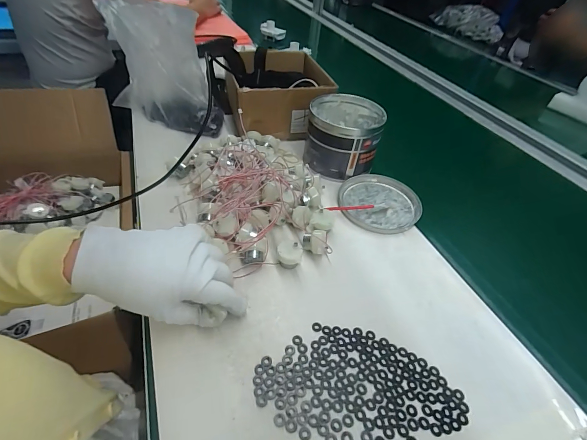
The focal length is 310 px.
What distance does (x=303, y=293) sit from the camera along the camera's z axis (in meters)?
0.37

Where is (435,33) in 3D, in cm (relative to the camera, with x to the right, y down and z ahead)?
(67.1, -88.4, 145.5)

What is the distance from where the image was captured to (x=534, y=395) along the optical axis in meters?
0.31

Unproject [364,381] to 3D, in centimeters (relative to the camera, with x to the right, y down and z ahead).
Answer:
(7.1, 16.0, 30.5)

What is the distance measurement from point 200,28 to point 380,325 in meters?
1.10

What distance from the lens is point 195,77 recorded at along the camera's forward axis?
0.59 metres

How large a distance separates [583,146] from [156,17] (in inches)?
43.91

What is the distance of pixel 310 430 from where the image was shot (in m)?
0.27

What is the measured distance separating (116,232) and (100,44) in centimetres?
105.4

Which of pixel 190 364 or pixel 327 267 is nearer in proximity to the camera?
pixel 190 364

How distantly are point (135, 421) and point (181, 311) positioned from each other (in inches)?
5.26

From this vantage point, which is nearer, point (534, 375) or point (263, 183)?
point (534, 375)

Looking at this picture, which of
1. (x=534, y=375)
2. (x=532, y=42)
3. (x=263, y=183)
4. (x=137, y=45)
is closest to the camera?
(x=534, y=375)

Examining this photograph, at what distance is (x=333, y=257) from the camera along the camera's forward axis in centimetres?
41.7

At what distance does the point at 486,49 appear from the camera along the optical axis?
1294 mm

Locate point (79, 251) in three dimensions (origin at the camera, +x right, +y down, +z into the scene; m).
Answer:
(-0.183, 0.027, 0.264)

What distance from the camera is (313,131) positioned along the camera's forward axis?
51.3 centimetres

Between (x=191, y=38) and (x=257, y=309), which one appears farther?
(x=191, y=38)

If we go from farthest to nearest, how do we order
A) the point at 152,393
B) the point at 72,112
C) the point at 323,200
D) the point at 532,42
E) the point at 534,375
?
the point at 532,42
the point at 72,112
the point at 323,200
the point at 534,375
the point at 152,393

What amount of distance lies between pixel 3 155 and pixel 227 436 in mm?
697

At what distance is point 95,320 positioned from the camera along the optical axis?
38.3 cm

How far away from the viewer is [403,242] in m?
0.44

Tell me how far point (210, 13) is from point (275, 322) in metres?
1.22
